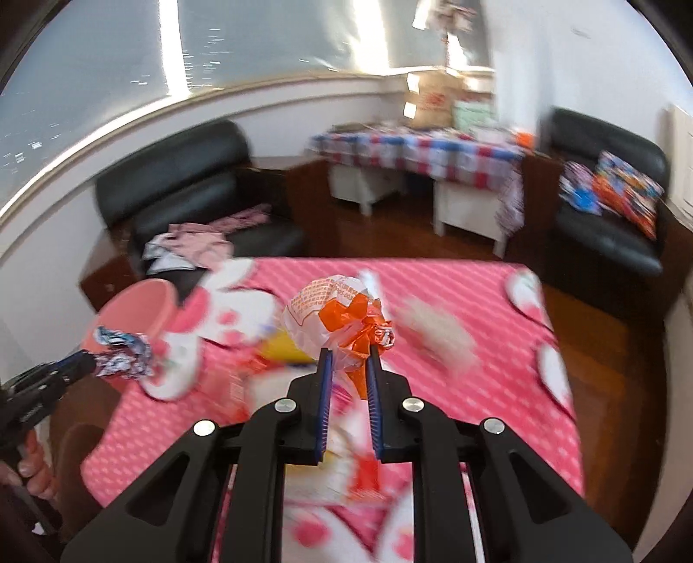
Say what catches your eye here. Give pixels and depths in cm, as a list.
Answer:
- bin [134, 312]: 41.9 cm
- pink dotted tablecloth [477, 390]: 22.5 cm
- orange bow [342, 316]: 12.5 cm

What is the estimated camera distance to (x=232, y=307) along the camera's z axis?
365mm

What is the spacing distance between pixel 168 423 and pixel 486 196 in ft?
4.33

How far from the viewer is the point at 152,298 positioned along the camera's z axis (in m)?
0.43

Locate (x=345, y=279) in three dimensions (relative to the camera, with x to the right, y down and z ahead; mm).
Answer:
(-1, -3, 143)

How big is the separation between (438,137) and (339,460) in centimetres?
134.1

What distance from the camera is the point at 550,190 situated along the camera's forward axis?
0.75 meters

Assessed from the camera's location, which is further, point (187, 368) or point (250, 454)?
point (187, 368)

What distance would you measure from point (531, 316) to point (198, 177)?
1.29m

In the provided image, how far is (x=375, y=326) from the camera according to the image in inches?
5.10

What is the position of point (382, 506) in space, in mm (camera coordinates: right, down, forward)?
(28, 174, 157)

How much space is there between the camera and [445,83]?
114.8 cm

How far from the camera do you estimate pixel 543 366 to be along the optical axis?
0.21 meters

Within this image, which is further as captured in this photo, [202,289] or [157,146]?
[157,146]

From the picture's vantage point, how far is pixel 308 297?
0.467 feet

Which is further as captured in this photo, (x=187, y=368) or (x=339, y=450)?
(x=187, y=368)

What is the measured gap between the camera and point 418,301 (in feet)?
0.91

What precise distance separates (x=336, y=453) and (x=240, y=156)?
4.299 feet
